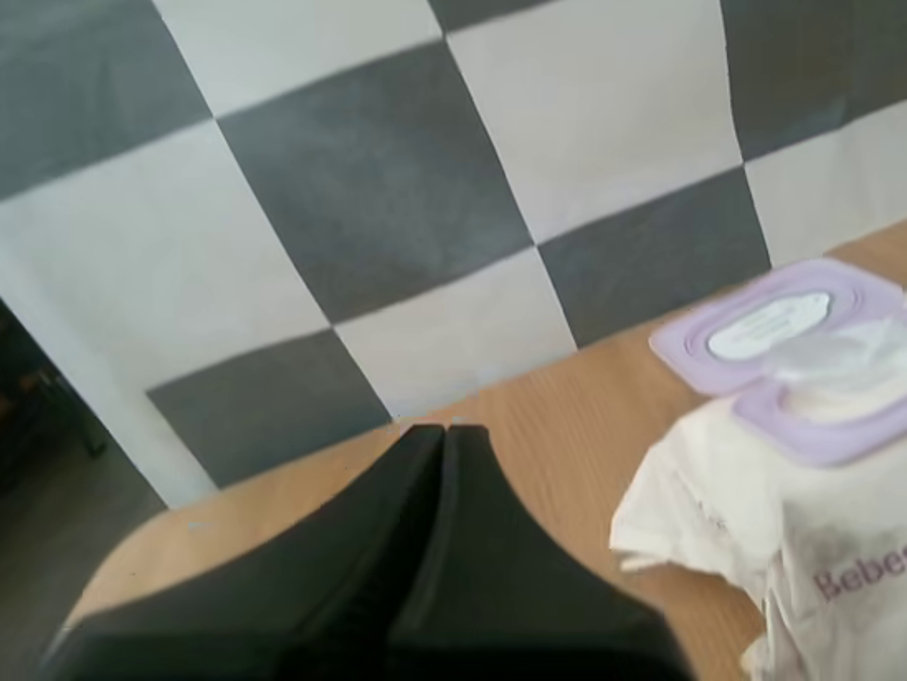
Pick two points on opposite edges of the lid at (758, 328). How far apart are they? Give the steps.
Physical span ~ 11.0 cm
Edges: (674, 370), (870, 274)
Span in the image = sqrt((870 - 674)**2 + (370 - 274)**2) = 218 px
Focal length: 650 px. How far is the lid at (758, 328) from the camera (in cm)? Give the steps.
Distance from the camera = focal length * physical span / span in the image = 650 * 11.0 / 218 = 32.8 cm
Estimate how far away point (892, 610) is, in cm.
19.8
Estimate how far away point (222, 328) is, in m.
0.458
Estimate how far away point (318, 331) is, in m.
0.467
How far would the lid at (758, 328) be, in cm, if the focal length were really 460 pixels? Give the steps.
Distance from the camera = focal length * physical span / span in the image = 460 * 11.0 / 218 = 23.2 cm
